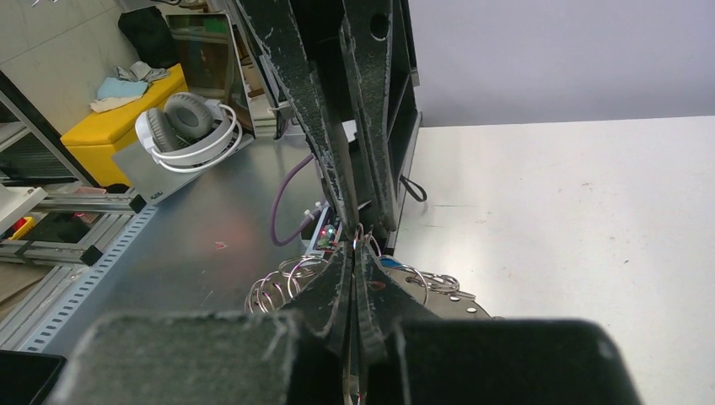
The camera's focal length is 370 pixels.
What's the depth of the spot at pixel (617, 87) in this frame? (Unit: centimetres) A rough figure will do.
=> Maybe 62 centimetres.
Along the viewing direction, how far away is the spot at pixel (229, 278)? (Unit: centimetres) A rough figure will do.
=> That's 52 centimetres.
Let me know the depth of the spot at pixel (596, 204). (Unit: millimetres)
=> I'd estimate 479 millimetres.
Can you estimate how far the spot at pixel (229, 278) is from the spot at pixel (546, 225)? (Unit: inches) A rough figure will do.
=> About 17 inches.
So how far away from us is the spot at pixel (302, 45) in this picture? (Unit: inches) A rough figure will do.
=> Around 6 inches.
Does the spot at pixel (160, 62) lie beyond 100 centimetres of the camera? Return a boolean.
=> True
